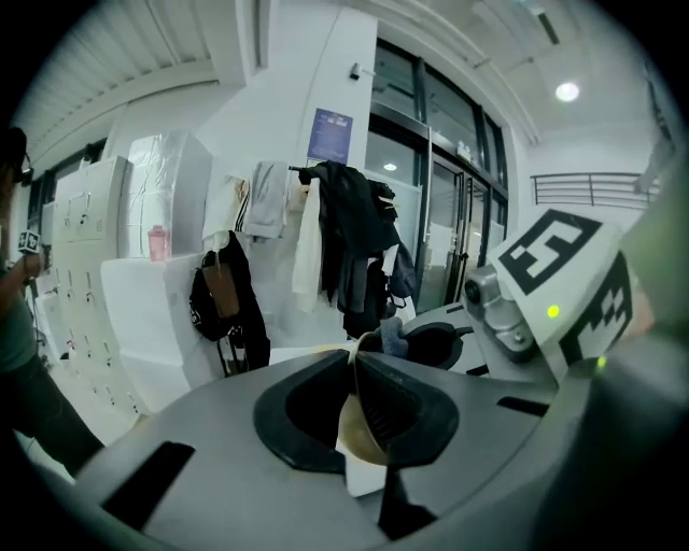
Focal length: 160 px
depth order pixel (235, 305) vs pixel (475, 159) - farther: Pixel (475, 159).
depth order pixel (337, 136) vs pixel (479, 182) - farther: Pixel (479, 182).
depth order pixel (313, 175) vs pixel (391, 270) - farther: Pixel (391, 270).
